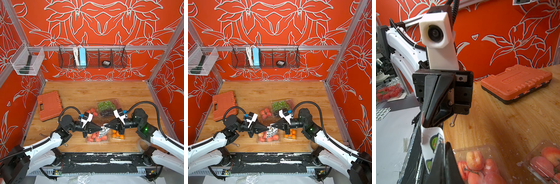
> Can you tell how far the spot at pixel (541,170) is from the camera, in mm?
277
> For this image, determine the depth of the spot at pixel (555,170). Report lengths in mm.
280
> Is the spot at pixel (550,50) located more distant from the camera compared to the spot at pixel (440,21)?
Yes
> Depth reading at the spot at pixel (468,7), in mm?
565
> the depth at the spot at pixel (517,80), in mm?
560
> How much distance lies between the spot at pixel (517,80) and the spot at pixel (468,7), point to point, in mm?
442
> What distance is the spot at pixel (539,151) from the camera at, in mm?
324
> The spot at pixel (541,170) from the spot at pixel (550,50), distance, in mm?
724
